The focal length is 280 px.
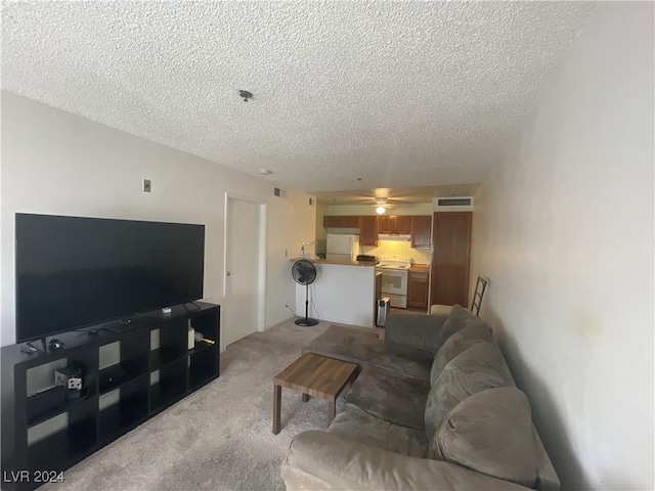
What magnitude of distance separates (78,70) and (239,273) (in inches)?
109

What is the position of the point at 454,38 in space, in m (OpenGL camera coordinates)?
(0.52, 0.85, -1.14)

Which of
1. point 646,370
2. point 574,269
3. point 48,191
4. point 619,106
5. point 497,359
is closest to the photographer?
point 646,370

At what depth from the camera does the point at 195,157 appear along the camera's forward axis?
9.71ft

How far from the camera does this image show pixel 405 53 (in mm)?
1245

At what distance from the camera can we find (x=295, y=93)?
1.61 meters

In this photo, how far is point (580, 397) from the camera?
989 millimetres

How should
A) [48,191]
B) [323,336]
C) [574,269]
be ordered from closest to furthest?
[574,269] < [48,191] < [323,336]

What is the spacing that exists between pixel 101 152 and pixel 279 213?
254 centimetres

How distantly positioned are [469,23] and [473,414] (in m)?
1.48

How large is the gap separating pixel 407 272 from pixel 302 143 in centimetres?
414

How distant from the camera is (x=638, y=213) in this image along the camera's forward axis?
2.38 feet

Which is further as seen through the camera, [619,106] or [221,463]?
[221,463]

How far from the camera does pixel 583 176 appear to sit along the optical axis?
3.34 ft

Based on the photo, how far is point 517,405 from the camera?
1.08m

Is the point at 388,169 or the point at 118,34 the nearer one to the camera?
the point at 118,34

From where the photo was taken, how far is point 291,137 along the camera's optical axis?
2340mm

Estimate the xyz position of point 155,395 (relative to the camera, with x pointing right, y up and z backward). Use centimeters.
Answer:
(-144, -125, -233)

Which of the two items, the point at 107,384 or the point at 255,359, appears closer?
the point at 107,384

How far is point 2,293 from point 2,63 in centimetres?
128

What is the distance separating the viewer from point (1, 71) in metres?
1.46

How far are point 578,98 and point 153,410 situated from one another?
3206mm

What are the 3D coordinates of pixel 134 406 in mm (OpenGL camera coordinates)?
(-1508, -1260, -2176)
